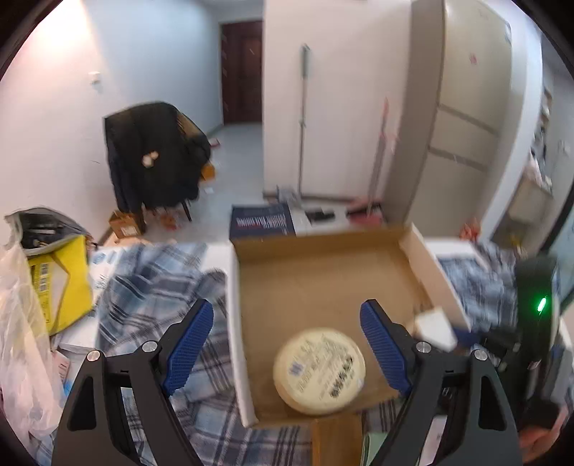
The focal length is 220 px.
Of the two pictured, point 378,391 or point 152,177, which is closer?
point 378,391

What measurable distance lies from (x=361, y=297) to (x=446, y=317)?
112 mm

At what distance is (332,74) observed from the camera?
3.486 feet

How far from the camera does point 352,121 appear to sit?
4.136 feet

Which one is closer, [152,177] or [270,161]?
[152,177]

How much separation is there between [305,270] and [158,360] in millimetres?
207

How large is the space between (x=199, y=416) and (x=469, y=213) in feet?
5.388

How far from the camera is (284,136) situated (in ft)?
4.540

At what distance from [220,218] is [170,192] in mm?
478

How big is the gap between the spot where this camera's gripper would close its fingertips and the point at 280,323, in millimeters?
94

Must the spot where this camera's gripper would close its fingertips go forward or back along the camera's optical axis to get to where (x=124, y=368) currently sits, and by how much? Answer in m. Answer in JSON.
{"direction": "back", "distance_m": 0.076}

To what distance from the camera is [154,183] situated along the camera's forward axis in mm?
1055

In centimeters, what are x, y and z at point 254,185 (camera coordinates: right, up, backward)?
(-28.4, 50.8, -191.4)

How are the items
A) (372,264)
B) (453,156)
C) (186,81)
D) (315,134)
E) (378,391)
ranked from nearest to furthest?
(378,391), (372,264), (453,156), (315,134), (186,81)

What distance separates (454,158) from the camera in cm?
87.7

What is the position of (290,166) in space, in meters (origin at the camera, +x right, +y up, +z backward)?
(0.030, 0.547, -1.536)

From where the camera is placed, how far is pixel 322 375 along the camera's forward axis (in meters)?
0.136

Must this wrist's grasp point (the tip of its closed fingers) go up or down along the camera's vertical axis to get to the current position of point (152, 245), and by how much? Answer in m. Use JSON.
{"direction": "up", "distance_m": 0.029}

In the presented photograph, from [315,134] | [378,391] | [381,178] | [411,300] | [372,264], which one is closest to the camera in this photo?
[378,391]

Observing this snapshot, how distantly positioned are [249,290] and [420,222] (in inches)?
51.64

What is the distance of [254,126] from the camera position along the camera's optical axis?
11.658ft

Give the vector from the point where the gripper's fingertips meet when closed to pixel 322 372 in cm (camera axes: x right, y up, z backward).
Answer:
(2.6, -6.0, -0.8)

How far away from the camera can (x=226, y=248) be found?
30.4 centimetres

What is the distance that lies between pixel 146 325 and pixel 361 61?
157.8 centimetres

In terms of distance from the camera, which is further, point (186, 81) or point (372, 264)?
point (186, 81)

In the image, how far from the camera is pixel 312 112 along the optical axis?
125.3cm

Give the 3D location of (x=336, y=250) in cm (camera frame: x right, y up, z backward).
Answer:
(6.2, -1.0, -27.0)
